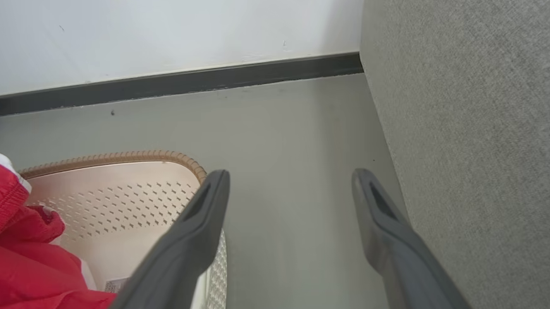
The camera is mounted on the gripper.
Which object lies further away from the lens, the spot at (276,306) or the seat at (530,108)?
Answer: Farther: the spot at (276,306)
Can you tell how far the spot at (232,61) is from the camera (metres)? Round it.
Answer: The spot at (232,61) sits about 0.60 m away.
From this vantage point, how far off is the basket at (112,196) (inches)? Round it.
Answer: That's 16 in.
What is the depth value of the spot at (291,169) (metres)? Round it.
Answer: About 0.50 m from the camera.
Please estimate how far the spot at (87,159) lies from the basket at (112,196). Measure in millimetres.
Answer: ~66 mm
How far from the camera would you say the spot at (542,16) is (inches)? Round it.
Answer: It's roughly 6 in from the lens.
